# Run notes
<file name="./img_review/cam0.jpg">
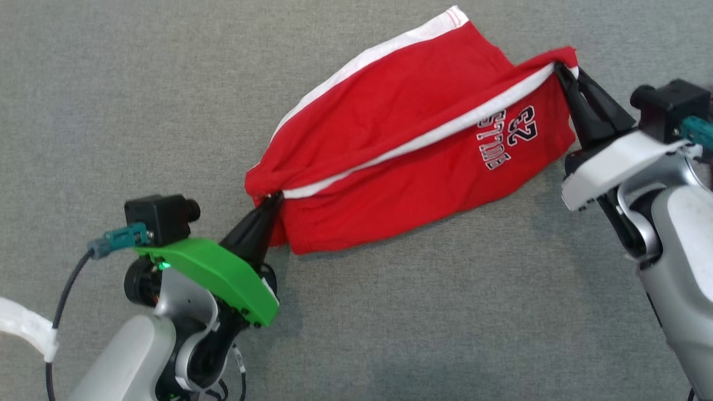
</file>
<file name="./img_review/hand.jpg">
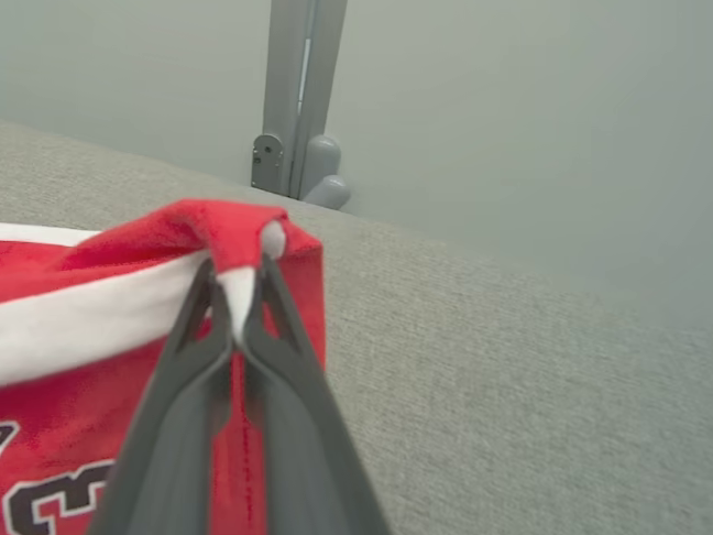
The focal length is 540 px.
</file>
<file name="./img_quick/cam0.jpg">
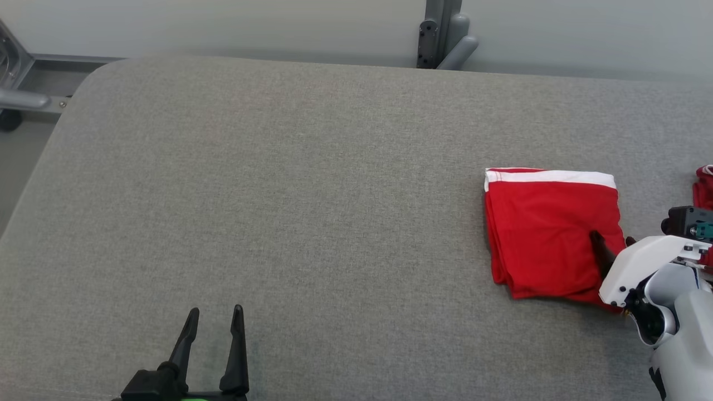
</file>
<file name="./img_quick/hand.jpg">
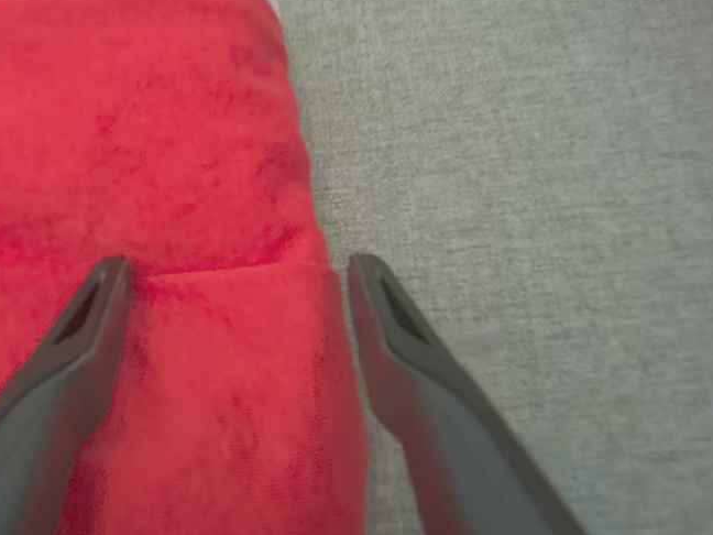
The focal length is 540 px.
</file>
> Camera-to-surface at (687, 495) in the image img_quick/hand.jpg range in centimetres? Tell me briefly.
Somewhere near 11.5 centimeters.
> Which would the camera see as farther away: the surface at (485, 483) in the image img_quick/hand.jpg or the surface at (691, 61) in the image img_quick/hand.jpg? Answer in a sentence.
The farther one is the surface at (691, 61) in the image img_quick/hand.jpg.
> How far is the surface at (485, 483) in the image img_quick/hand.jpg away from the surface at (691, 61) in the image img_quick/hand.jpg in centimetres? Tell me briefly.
Close to 12.1 centimeters.
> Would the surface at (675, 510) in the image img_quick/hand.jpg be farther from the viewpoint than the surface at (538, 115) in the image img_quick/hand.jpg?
No.
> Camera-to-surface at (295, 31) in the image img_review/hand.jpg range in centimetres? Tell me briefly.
53.4 centimeters.
